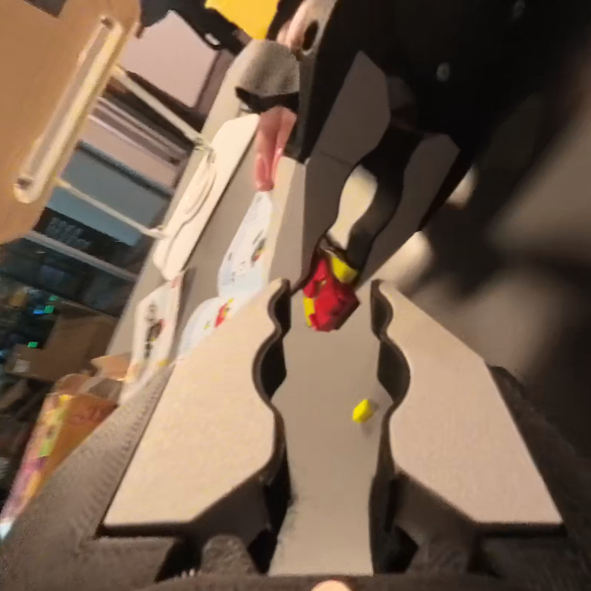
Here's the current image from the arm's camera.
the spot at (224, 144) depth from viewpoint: 58.1 cm.
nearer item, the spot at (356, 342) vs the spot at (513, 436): The spot at (513, 436).
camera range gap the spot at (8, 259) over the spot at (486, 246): 450.3 cm.
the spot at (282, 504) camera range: 20.2 cm.
